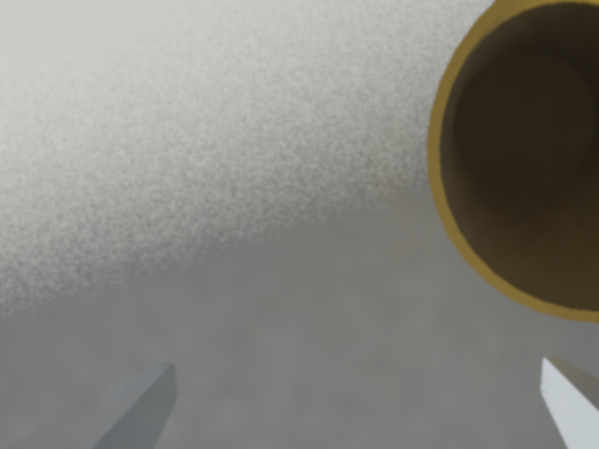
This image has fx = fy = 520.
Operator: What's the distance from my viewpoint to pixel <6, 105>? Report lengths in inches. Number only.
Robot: 9.4
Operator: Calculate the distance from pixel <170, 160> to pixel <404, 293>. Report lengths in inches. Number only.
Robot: 4.6
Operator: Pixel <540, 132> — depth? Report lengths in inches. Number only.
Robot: 7.7
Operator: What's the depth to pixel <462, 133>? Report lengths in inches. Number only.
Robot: 8.0
